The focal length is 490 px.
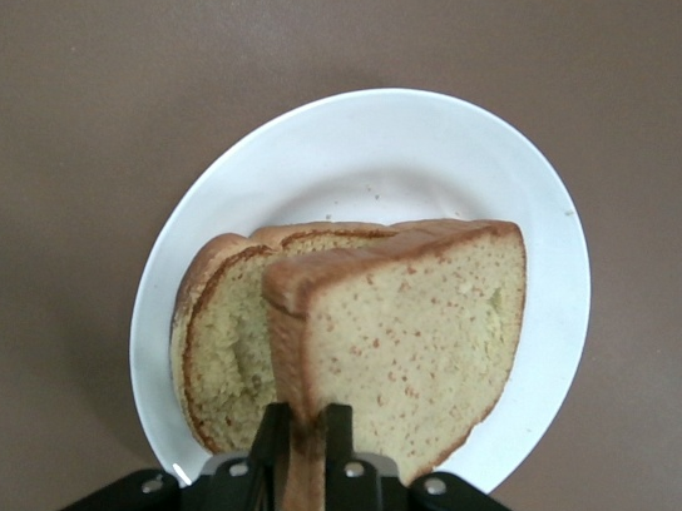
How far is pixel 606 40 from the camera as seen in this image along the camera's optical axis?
260 millimetres

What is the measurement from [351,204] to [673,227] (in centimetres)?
22.1

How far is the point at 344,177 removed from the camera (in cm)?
21.4

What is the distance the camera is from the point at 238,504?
10.4 centimetres

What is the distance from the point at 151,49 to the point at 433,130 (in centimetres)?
12.2

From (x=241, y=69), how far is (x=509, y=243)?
0.459 feet

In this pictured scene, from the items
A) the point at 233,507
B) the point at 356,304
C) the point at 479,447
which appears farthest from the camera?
the point at 479,447

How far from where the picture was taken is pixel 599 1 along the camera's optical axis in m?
0.254

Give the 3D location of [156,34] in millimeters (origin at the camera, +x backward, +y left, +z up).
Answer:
(-197, 75, 90)

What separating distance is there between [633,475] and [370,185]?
0.300 meters

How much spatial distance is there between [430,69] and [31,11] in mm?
168

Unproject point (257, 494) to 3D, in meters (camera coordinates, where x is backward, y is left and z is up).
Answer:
(-0.112, 0.019, -0.056)

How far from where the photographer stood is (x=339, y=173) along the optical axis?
0.212 m

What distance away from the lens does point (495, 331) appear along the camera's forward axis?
0.223 meters

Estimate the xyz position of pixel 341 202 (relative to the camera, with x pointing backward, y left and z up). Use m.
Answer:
(-0.223, 0.000, 0.024)

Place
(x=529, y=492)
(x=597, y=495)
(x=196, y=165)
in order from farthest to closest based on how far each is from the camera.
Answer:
1. (x=597, y=495)
2. (x=529, y=492)
3. (x=196, y=165)

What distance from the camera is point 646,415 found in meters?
0.334

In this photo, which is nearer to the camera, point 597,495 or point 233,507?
point 233,507

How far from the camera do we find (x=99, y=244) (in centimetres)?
20.7

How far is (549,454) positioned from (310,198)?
0.239 meters

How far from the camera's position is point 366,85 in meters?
0.226

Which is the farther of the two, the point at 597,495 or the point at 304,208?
the point at 597,495

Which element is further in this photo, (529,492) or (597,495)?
(597,495)
